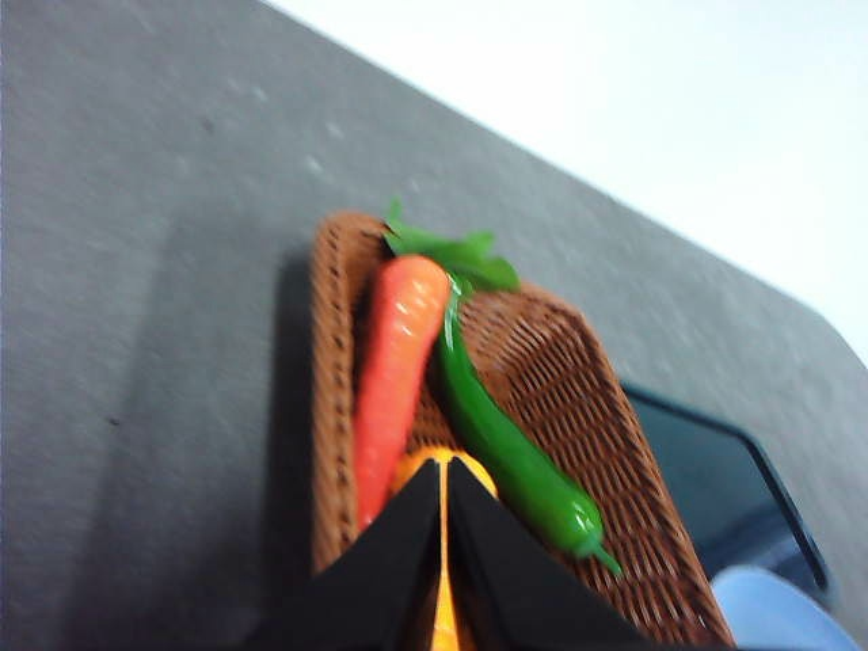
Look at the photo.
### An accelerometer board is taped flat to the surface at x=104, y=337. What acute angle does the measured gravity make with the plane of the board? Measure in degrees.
90

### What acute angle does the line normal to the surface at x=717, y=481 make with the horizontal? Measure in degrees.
89

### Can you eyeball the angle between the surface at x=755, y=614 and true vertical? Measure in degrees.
48

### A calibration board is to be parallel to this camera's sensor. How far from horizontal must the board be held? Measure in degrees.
56

